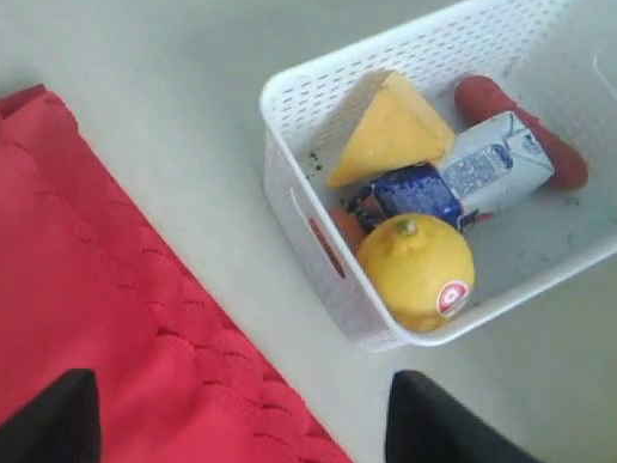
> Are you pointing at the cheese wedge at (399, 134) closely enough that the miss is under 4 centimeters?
no
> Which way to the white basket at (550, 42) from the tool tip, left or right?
right
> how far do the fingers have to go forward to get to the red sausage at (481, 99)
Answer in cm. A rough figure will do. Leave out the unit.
27
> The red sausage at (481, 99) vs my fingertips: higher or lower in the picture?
higher
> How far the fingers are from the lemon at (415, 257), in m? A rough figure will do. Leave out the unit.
0.15
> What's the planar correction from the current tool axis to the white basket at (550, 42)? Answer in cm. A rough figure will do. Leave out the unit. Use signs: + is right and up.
(19, 6)
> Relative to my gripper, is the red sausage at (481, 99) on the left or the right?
right
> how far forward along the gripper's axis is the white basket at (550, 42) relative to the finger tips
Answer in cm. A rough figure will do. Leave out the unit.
28
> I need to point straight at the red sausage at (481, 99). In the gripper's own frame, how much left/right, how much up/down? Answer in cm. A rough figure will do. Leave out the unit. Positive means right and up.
(15, 3)
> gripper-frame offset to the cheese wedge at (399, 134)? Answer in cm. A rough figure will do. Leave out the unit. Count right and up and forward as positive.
(8, 2, 21)
